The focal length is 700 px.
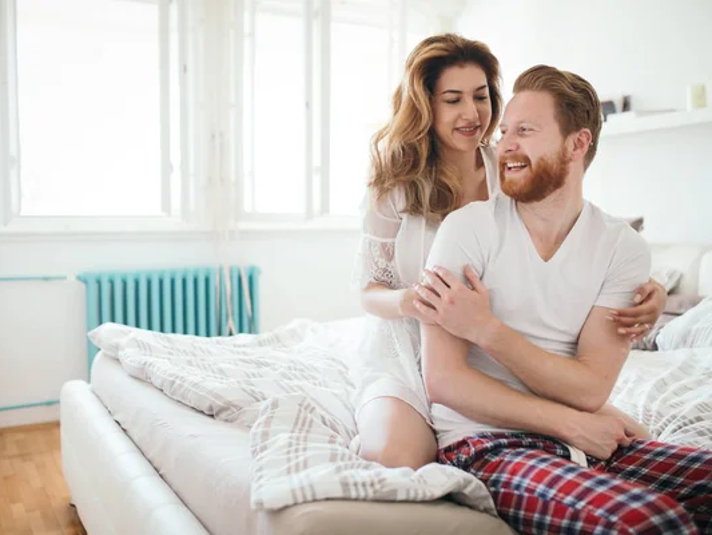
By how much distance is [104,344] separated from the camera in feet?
7.40

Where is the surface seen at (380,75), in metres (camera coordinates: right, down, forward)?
(0.15, -1.22, 4.45)

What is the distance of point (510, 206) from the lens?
1412mm

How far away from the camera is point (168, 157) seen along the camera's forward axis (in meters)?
3.78

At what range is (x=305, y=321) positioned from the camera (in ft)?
8.86

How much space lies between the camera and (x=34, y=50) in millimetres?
3413

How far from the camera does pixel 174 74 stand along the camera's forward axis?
3.78m

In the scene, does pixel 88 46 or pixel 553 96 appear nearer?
pixel 553 96

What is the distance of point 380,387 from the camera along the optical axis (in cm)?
147

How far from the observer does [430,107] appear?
1.72 m

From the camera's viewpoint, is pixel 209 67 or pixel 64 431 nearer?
pixel 64 431

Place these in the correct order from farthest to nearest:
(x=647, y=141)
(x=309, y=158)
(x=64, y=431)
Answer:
1. (x=309, y=158)
2. (x=647, y=141)
3. (x=64, y=431)

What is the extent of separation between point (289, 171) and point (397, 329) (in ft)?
8.87

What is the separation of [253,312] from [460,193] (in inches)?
95.7

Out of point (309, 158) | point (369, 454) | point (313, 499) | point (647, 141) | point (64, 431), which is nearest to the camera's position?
point (313, 499)

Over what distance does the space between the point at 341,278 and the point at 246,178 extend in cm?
84

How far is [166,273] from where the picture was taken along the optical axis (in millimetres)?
3620

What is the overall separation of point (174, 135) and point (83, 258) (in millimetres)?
844

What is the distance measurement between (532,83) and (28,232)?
8.92 feet

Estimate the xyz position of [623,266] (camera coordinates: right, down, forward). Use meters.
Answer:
(0.52, 0.00, 1.37)

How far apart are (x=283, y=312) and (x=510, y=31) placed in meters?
2.17

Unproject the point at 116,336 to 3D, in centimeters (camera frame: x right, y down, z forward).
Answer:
(-78, 22, 227)

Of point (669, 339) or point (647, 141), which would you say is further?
point (647, 141)
